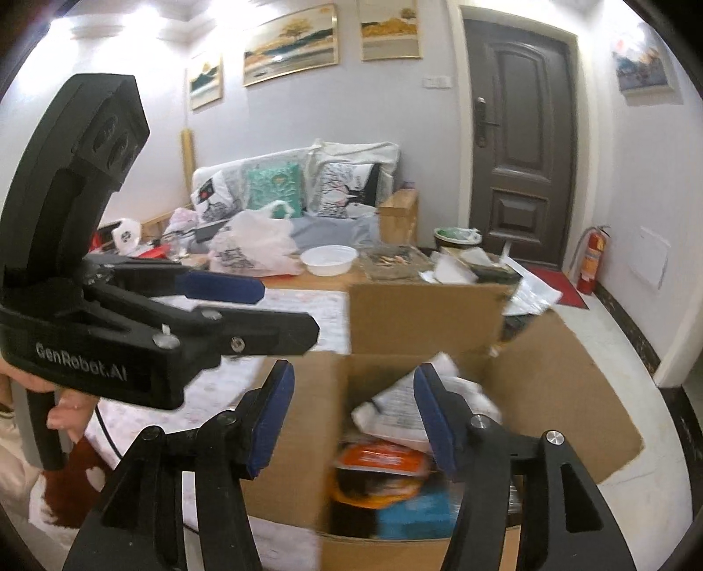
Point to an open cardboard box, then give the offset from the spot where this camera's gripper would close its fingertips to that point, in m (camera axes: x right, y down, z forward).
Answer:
(422, 316), offset (0.055, -0.023, 0.077)

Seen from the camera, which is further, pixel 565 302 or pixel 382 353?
pixel 565 302

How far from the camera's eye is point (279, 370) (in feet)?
0.350

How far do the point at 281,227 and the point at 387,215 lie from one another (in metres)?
0.588

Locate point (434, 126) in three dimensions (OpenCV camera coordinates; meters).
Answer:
(0.539, -1.113, 1.425)

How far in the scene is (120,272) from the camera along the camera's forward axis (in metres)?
0.107

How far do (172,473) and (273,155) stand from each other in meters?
2.025

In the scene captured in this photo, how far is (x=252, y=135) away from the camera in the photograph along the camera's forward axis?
1.758m

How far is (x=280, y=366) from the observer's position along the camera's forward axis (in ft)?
0.363

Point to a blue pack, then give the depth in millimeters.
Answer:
(418, 514), 131 millimeters

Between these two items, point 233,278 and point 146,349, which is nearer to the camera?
point 146,349

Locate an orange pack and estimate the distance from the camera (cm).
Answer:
(378, 457), 17.6 cm

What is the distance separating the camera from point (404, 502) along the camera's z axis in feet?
0.465

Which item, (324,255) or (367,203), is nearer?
(324,255)

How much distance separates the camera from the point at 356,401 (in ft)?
0.820

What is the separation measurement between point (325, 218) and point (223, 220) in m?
0.868

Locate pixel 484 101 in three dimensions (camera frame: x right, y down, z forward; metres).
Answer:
(0.955, -1.410, 1.358)

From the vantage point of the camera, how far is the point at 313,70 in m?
1.397

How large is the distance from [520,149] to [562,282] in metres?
1.035

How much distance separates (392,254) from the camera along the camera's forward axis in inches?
27.08
